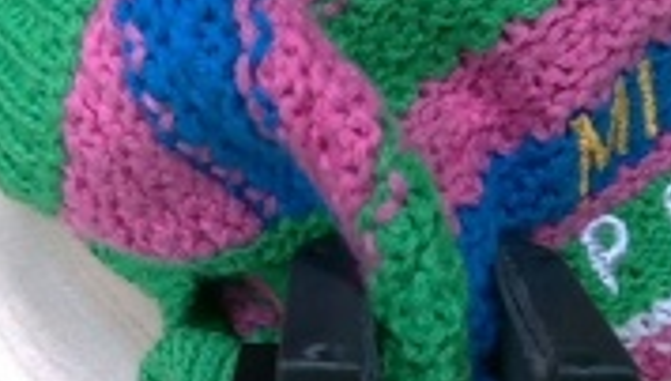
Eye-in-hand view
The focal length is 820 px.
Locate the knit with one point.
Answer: 446,88
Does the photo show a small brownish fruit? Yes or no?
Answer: No.
